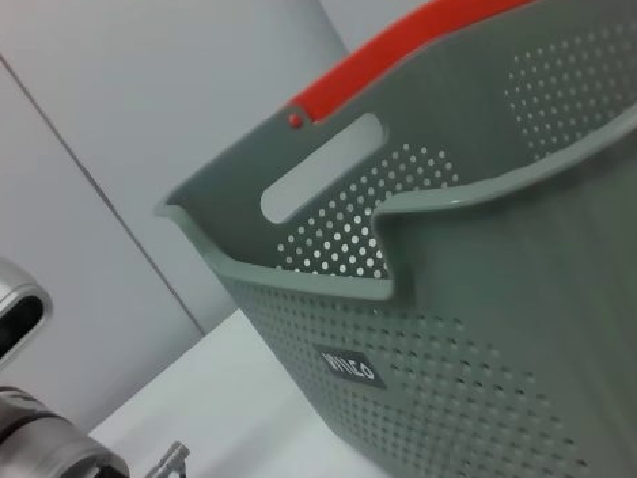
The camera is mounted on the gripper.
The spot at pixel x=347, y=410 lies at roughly 45.1 cm from the camera.
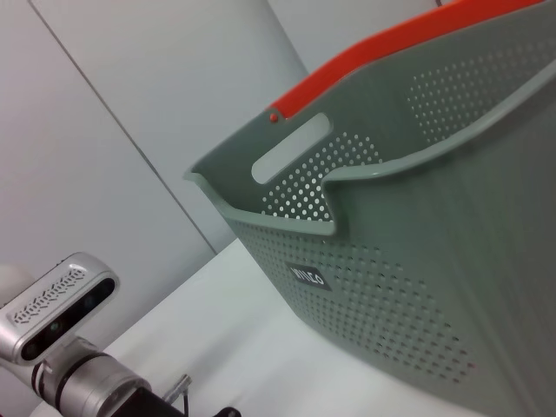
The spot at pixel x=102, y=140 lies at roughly 81.8 cm from the camera.
